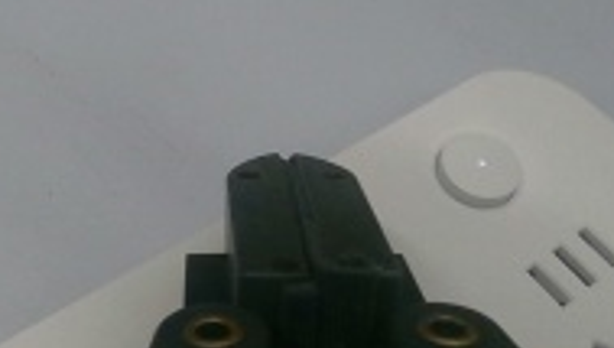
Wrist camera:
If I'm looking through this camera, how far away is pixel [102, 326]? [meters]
It's about 0.089 meters away.
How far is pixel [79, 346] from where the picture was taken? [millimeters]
About 89 millimeters from the camera.
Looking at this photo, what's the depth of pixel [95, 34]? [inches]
I'd estimate 6.6 inches.
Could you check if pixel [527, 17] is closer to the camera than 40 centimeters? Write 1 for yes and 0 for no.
1
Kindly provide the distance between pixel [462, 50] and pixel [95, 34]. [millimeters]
Around 93 millimeters, point to point.
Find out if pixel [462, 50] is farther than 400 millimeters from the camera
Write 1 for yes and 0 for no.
0
